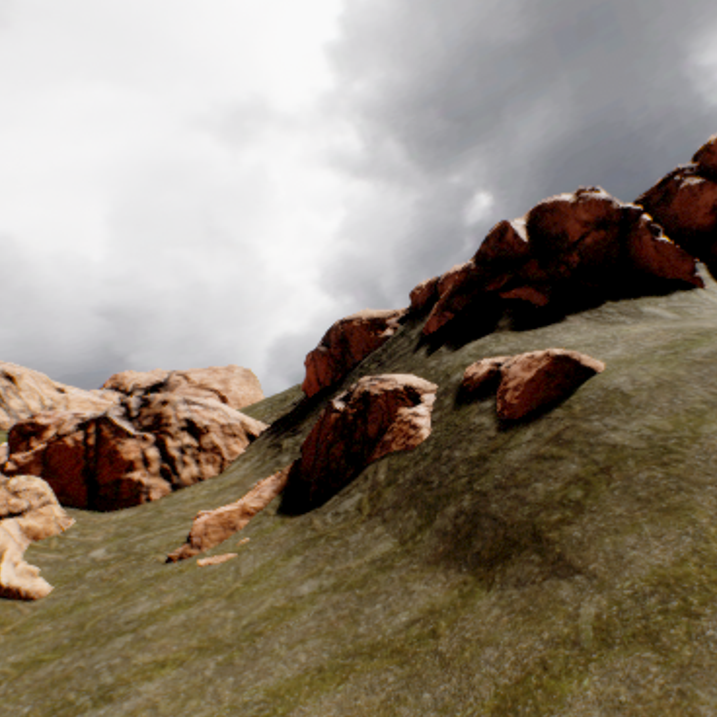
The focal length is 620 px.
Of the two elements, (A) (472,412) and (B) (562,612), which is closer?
(B) (562,612)

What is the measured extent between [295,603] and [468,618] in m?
4.87

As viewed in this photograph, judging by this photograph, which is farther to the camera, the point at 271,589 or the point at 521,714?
the point at 271,589

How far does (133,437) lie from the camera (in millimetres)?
32318

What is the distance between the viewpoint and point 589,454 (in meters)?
12.8

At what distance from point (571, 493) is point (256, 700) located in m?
6.88

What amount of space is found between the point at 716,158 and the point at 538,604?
1145 inches

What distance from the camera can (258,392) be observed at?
71.1m

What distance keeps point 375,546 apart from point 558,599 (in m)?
6.10

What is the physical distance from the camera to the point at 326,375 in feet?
115

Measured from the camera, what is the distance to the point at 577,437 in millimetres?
13466

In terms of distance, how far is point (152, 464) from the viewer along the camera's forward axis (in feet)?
104

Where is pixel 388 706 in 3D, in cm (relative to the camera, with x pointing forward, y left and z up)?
(925, -50, -535)

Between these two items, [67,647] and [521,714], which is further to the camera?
[67,647]

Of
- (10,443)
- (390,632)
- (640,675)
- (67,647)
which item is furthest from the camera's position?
(10,443)

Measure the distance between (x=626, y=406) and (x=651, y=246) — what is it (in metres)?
13.2

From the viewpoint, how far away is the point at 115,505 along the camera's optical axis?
30302 millimetres

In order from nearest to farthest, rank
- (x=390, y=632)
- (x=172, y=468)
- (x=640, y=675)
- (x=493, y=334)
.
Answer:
1. (x=640, y=675)
2. (x=390, y=632)
3. (x=493, y=334)
4. (x=172, y=468)

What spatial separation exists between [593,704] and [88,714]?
974 centimetres

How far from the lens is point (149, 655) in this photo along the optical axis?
45.6 feet

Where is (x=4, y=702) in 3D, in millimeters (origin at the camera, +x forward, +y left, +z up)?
(14079, 7523, -7491)

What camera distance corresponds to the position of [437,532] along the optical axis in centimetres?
1359

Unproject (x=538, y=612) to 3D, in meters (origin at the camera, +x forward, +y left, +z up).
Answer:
(9.54, -2.93, -4.12)
